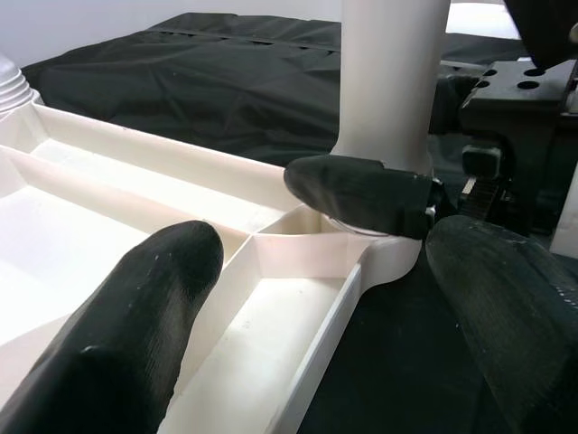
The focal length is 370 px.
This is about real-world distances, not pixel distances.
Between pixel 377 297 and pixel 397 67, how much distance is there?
102 millimetres

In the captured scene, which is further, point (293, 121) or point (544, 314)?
point (293, 121)

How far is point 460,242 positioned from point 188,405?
0.121 m

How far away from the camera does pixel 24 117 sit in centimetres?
26.6

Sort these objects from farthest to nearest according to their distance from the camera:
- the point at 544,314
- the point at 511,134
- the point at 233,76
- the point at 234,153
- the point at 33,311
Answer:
the point at 233,76 → the point at 234,153 → the point at 33,311 → the point at 511,134 → the point at 544,314

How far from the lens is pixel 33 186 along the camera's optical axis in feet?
0.815

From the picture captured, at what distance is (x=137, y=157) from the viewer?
25.6 centimetres

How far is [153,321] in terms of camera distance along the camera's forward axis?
6.2 centimetres

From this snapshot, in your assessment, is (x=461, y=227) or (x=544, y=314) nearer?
(x=544, y=314)

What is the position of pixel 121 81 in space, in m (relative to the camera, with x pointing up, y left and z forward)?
(0.127, 0.164, 0.347)

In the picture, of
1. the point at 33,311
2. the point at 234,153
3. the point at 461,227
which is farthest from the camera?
the point at 234,153

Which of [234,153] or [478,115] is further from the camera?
[234,153]

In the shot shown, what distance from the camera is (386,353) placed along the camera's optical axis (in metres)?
0.154

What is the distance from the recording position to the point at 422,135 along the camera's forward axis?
16.7cm

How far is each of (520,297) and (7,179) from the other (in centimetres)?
29.3

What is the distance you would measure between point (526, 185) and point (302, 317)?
0.346 feet

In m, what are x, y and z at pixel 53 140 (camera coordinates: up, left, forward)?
(0.059, 0.189, 0.286)

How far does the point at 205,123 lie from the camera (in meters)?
0.298

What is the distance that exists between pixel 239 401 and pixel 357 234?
83mm

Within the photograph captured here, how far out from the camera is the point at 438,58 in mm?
149

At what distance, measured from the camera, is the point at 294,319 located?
6.66 inches

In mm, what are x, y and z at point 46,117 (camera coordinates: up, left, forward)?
(73, 185, 272)

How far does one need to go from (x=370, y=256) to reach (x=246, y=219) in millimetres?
88
